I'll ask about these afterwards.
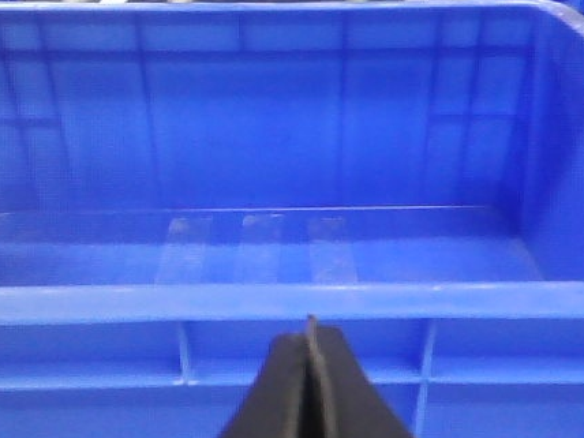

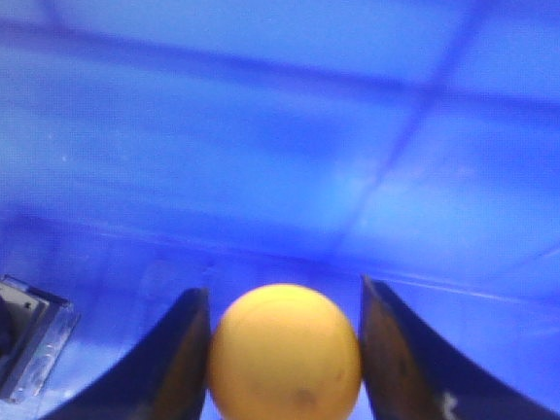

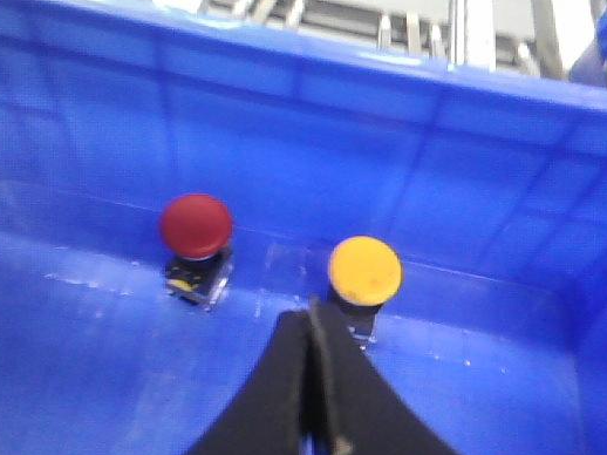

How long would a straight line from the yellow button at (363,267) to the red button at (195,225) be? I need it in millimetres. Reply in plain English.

Straight line: 89mm.

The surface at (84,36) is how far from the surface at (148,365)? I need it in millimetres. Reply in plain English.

182mm

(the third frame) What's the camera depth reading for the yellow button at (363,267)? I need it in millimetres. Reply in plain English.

I'd say 293mm.

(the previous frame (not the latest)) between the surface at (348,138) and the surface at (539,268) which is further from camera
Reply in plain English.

It would be the surface at (539,268).

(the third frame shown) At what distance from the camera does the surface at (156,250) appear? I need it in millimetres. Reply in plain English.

I'd estimate 365mm.

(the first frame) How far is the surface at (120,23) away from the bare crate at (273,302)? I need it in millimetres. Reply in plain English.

Looks like 317mm.

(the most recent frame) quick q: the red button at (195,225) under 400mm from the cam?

yes

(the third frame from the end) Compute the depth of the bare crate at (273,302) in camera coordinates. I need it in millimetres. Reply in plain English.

168mm.

